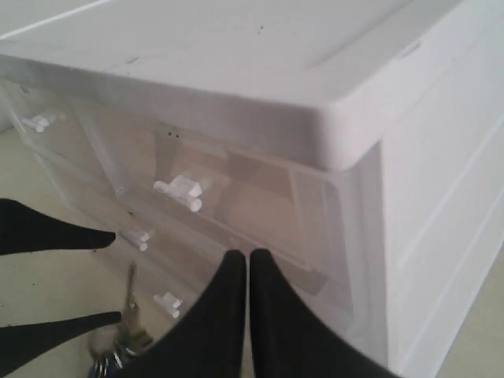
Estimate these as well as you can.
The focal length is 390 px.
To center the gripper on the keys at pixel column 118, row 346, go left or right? Left.
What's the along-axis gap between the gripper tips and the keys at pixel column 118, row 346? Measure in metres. 0.142 m.
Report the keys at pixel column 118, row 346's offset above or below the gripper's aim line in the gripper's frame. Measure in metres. 0.164 m down.
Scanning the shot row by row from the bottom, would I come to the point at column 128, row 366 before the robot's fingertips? Yes.
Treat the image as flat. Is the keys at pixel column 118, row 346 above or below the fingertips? Below.
